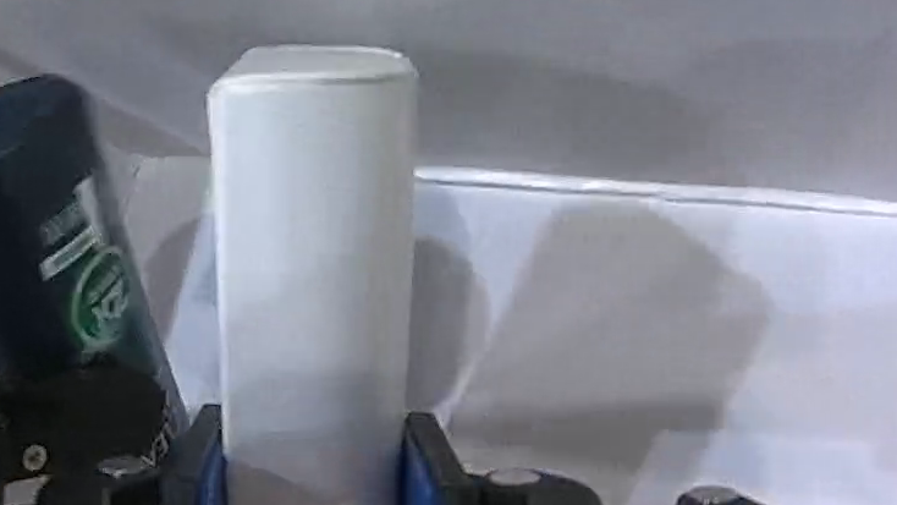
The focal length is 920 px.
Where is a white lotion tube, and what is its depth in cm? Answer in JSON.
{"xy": [312, 135], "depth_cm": 10.5}
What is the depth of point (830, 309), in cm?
16.9
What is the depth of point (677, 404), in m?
0.19
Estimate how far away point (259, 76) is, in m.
0.10
